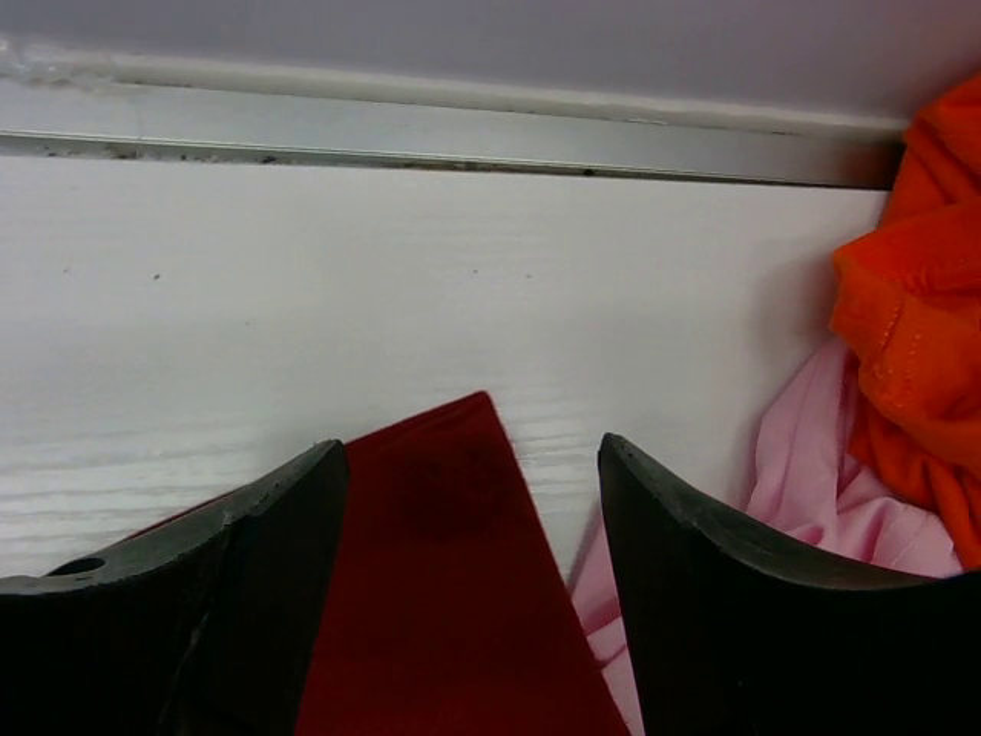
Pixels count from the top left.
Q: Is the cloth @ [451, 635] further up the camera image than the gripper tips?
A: No.
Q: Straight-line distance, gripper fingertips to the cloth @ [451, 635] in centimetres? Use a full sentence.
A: Measured at the fingertips, my distance to the cloth @ [451, 635] is 6.7 cm.
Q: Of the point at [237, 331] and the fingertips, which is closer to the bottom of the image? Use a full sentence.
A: The fingertips are nearer the bottom of the image than the point at [237, 331].
